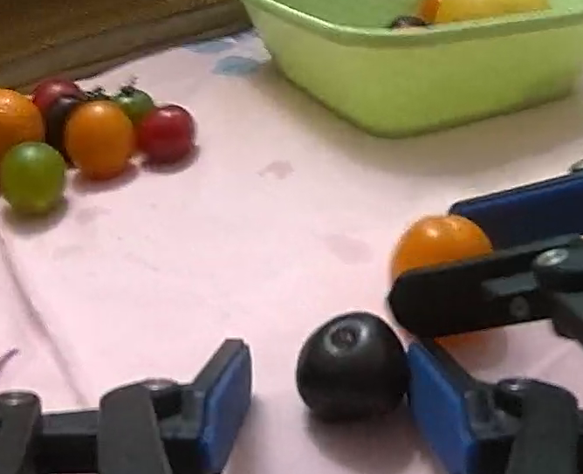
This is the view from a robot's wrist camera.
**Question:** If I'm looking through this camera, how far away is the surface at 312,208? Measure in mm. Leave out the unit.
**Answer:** 249

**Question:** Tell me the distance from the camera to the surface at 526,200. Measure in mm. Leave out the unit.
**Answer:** 182

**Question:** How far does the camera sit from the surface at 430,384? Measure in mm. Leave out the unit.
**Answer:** 135

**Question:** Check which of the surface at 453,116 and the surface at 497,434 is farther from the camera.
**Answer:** surface at 453,116

